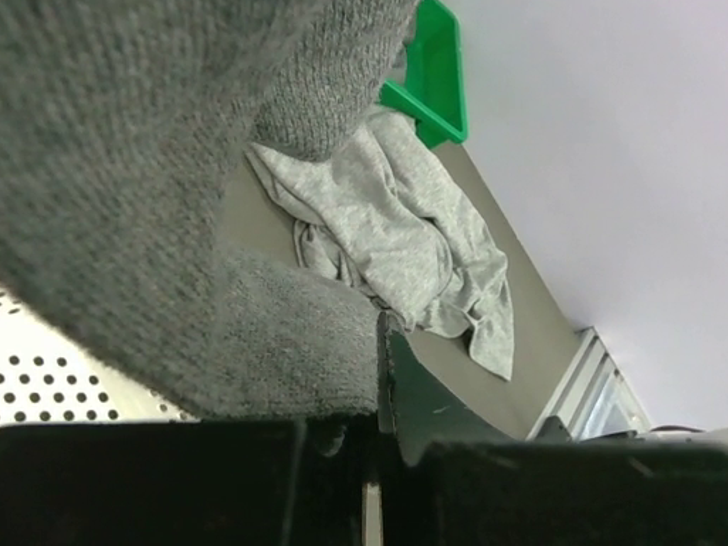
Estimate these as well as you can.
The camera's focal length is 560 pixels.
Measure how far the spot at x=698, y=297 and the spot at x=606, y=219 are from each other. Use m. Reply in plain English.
The Euclidean distance from the spot at x=698, y=297 to the spot at x=606, y=219 measures 0.155 meters.
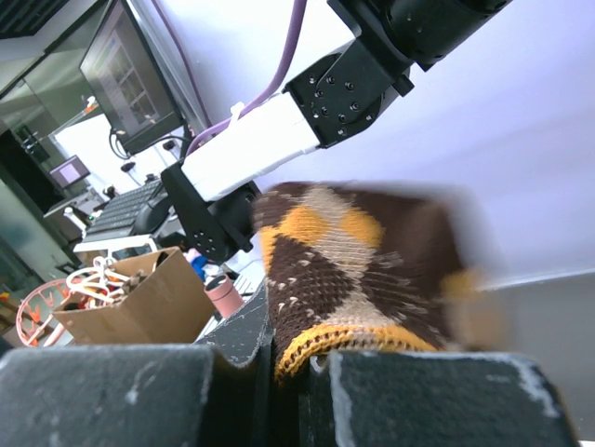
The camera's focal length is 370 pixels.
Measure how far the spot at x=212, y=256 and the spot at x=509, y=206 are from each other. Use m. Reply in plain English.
The Euclidean distance from the spot at x=212, y=256 to the spot at x=509, y=206 measures 0.514 meters.
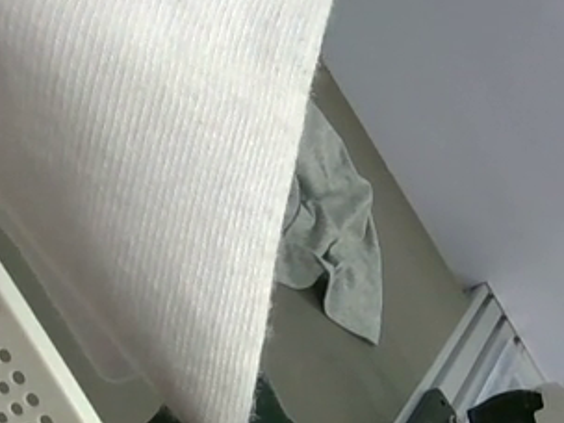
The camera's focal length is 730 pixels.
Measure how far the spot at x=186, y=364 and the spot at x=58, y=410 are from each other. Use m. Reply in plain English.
The Euclidean distance from the spot at x=186, y=364 to the spot at x=58, y=410 measures 0.232 meters.
